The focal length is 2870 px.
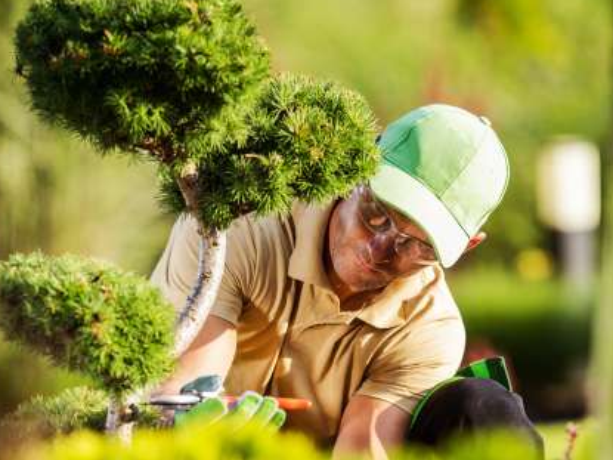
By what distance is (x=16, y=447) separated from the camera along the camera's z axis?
5.76 metres

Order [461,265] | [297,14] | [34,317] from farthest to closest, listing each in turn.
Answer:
[461,265] > [297,14] > [34,317]

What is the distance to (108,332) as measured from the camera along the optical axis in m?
5.39

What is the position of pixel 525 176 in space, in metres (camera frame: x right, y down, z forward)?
(2.39, -0.58, 31.28)

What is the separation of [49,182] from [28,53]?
40.0 ft

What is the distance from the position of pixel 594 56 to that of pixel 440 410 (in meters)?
27.4

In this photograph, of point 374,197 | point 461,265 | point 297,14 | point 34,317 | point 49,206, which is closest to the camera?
point 34,317

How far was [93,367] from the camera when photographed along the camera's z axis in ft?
17.7

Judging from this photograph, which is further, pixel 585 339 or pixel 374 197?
pixel 585 339

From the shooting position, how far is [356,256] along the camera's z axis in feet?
23.2

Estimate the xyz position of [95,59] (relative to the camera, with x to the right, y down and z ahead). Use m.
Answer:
(-0.40, -0.32, 5.44)

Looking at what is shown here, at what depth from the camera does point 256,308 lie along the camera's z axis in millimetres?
7343

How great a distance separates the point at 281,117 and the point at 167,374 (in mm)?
623

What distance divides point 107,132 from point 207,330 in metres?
1.37

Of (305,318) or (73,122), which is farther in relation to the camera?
(305,318)

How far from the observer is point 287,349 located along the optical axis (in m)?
7.44

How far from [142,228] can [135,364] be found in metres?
13.5

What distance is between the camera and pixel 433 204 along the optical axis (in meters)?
6.87

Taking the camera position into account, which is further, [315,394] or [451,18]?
[451,18]

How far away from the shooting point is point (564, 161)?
84.7ft

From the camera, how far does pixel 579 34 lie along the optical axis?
34.0 m

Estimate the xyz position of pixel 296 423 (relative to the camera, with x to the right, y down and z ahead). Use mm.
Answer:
(-27, 507, 7520)

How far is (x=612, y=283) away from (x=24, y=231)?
1077 centimetres
